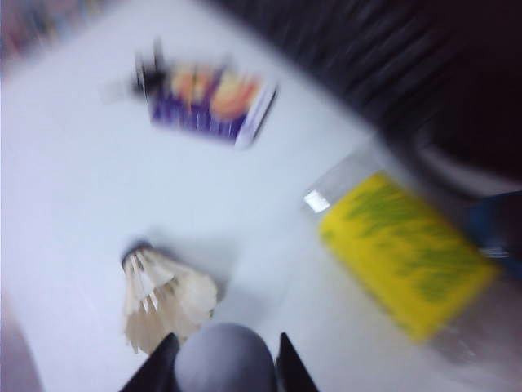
- the shuttlecock located at (x=169, y=297) observed depth: 26 centimetres
- the yellow label distance to camera: 20 centimetres
- the yellow label est. width: 6 centimetres
- d(the shuttlecock located at (x=169, y=297), the yellow label located at (x=410, y=257)): 16 centimetres
